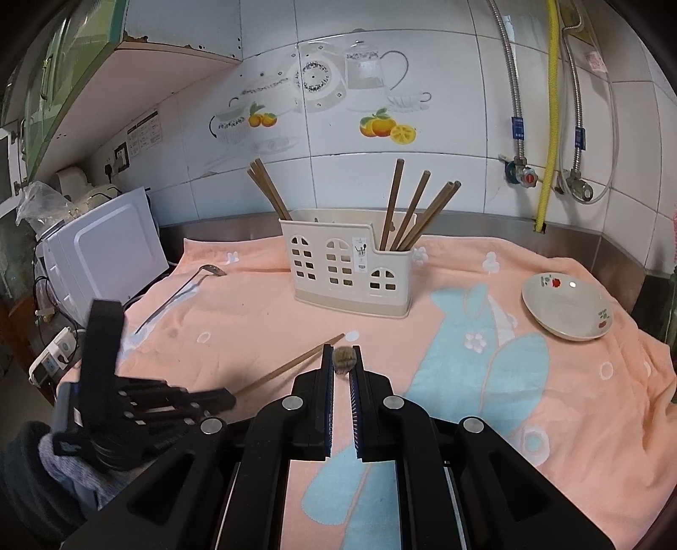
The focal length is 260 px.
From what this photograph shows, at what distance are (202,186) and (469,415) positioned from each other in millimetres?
683

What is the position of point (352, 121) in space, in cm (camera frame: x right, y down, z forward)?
(2.7, -29.9, 40.1)

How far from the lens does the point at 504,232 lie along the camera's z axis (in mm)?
409

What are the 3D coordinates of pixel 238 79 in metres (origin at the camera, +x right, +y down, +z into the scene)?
(-0.207, -0.433, 0.382)

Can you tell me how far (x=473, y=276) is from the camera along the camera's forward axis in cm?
44.9

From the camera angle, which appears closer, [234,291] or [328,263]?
[328,263]

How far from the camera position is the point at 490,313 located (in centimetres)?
36.3

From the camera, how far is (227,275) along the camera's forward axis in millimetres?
534

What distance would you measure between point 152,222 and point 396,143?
1.981 feet

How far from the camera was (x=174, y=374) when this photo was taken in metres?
0.308

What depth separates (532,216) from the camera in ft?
1.298

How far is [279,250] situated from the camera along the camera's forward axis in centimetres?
52.6

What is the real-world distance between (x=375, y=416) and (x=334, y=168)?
46.9cm

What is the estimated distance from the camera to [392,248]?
0.329 metres

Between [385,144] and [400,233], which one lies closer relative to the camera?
[400,233]

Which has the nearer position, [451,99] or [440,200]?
[440,200]

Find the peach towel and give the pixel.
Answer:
(592, 423)

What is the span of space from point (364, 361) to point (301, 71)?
0.510 m
